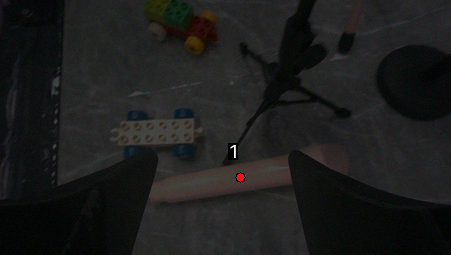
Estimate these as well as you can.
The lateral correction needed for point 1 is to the right.
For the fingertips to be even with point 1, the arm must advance 1.8 inches.
